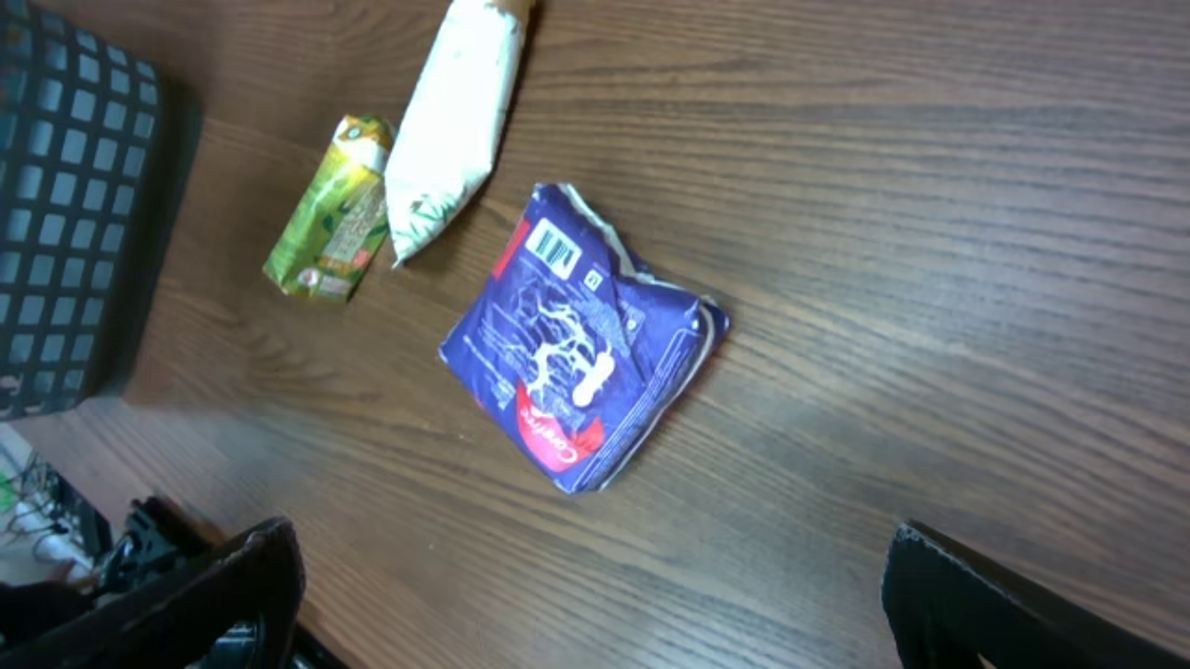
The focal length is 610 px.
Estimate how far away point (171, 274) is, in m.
0.592
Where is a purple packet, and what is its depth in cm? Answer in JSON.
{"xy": [581, 344], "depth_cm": 31.3}
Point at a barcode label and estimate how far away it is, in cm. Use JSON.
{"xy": [551, 244], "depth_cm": 32.4}
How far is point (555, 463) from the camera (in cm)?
32.3
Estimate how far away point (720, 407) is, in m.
0.339
